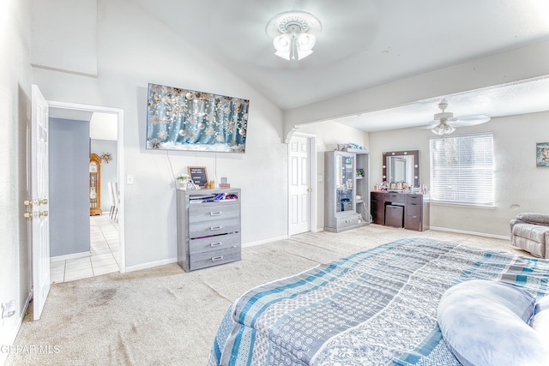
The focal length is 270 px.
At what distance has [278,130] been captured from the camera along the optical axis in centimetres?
484

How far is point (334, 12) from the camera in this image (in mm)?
2549

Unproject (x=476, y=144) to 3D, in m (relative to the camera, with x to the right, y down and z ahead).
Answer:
(3.99, -0.76, 5.36)

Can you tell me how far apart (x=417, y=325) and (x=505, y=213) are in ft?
17.9

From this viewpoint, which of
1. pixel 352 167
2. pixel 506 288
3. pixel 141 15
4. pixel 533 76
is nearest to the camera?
pixel 506 288

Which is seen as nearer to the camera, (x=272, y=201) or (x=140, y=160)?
(x=140, y=160)

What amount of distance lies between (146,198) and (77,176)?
1.43 meters

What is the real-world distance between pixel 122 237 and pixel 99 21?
2.52 meters

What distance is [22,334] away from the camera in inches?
80.1

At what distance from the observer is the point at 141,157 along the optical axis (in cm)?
343

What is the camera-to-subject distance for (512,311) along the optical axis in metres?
0.93

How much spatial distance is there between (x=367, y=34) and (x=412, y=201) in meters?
4.14

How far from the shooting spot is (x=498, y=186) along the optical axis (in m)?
5.12

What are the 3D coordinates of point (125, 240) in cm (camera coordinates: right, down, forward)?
(-184, 71, 335)

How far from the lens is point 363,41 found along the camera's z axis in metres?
2.86

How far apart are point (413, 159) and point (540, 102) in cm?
237

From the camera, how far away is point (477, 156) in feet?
17.6

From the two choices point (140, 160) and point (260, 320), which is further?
point (140, 160)

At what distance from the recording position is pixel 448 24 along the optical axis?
243cm

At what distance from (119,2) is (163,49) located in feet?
2.11

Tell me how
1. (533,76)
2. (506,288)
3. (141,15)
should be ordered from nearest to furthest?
1. (506,288)
2. (533,76)
3. (141,15)

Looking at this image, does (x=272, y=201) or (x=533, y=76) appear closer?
(x=533, y=76)

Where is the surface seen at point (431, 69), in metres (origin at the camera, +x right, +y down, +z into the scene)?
(1.73, -1.25, 3.00)
